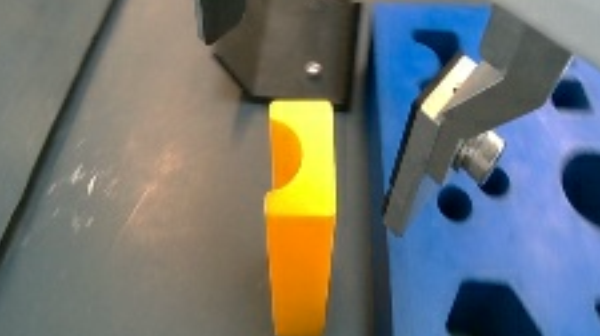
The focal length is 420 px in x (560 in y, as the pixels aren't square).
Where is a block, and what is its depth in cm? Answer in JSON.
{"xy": [300, 206], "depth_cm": 16.7}
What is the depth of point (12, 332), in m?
0.253
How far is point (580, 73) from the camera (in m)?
0.265
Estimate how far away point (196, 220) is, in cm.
28.5
